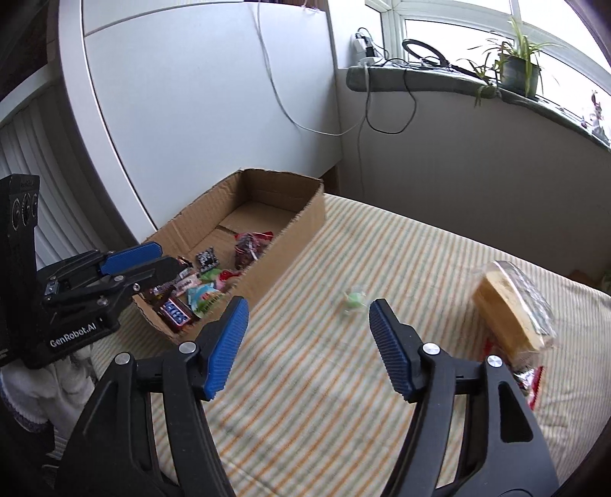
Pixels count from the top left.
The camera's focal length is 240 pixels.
The small green wrapped candy at (353, 299) has a depth from the camera of 0.226 metres.
In this photo, of the point at (268, 283) and the striped bedcover at (305, 421), the more distant one is the point at (268, 283).
Out of the point at (424, 363) and the point at (147, 198), the one further from the camera is the point at (147, 198).
The distance from the camera to the point at (257, 380) is 0.187 metres.
Comparing how far the point at (476, 139) and the point at (330, 80) are from the camera, the nearer is the point at (476, 139).
Looking through the camera, the point at (310, 88) is about 0.525 metres away.
Between the small green wrapped candy at (353, 299) and the striped bedcover at (305, 421), the distance is 0.126 metres.
